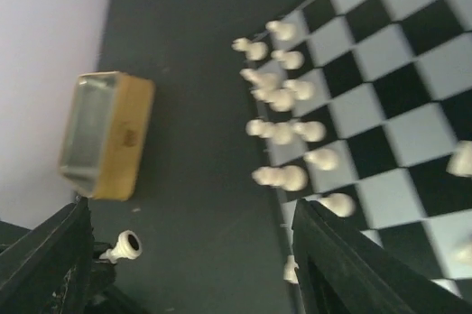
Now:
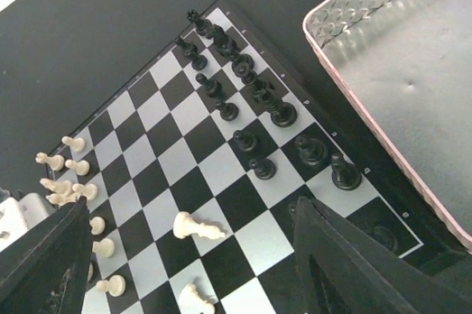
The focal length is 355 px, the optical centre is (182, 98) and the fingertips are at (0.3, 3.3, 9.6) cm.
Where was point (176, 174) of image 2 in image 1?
[453, 85]
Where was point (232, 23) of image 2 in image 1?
out of view
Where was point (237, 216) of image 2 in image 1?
out of view
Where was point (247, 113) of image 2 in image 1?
out of view
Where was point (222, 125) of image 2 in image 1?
out of view
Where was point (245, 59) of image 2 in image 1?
out of view
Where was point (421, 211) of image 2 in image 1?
out of view
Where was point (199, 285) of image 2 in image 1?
out of view
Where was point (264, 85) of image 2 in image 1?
out of view
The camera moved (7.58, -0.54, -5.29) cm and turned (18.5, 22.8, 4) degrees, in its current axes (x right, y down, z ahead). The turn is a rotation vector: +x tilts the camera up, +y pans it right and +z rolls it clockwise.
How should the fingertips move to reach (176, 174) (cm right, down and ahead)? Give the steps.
Same point in image 1: (453, 85)
Lens distortion: small
With the camera's turn undone = (453, 85) rotated by (-18.5, -22.8, -4) degrees = (281, 184)
Shift in x = 281 - 176 = 105 px
Pixels from centre = 281 - 182 = 99 px
Depth = (focal length * move right - pixels from centre * move ahead) / shift = (355 * 7.58 - 99 * (-5.29)) / 105 = (2690.9 - (-523.71)) / 105 = 3214.61 / 105 = 30.6 cm
Right of the camera = (x - centre x) * depth / focal length = (176 - 182) * 30.6 / 355 = -0.5 cm
Down from the camera = (y - centre y) * depth / focal length = (174 - 98) * 30.6 / 355 = 6.6 cm
From the fingertips = (right, down, depth) - fingertips = (-0.5, 6.6, 30.6) - (0.3, 3.3, 9.6) = (-0.8, 3.3, 21.0) cm
Between the fingers? no
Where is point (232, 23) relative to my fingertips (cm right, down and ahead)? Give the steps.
Same point in image 1: out of view, so can't triangulate
Depth by eye ≈ 33.2 cm
Right of the camera = (x - centre x) * depth / focal length = (232 - 182) * 33.2 / 355 = 4.7 cm
Down from the camera = (y - centre y) * depth / focal length = (23 - 98) * 33.2 / 355 = -7.0 cm
From the fingertips = (right, down, depth) - fingertips = (4.7, -7.0, 33.2) - (0.3, 3.3, 9.6) = (4.4, -10.3, 23.6) cm
Between the fingers? no
